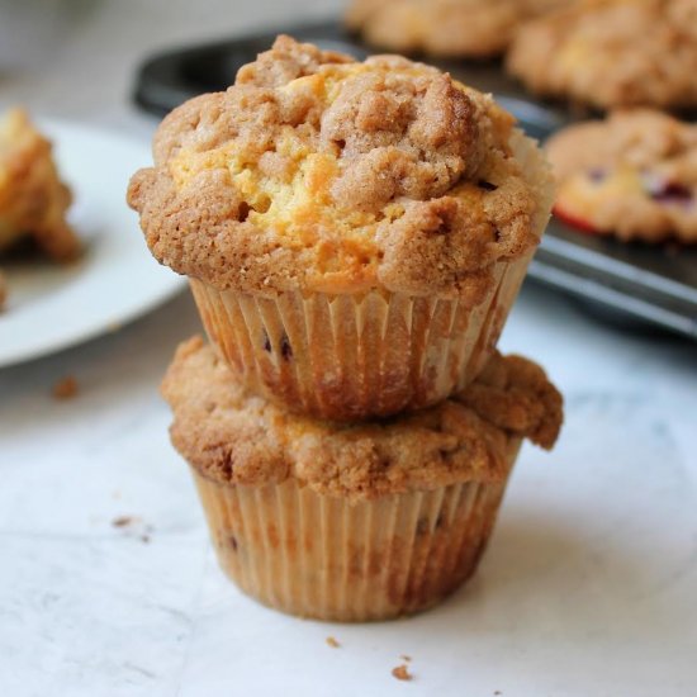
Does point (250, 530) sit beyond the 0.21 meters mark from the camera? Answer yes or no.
yes
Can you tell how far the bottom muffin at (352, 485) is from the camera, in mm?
Depth: 328 millimeters.
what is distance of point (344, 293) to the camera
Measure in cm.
30.9 centimeters, roughly.
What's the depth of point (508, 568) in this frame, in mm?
It's about 371 millimeters away.
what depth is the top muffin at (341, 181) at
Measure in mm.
Depth: 311 millimeters.
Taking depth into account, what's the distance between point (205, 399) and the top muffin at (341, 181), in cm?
About 6.2 centimeters, straight-line.
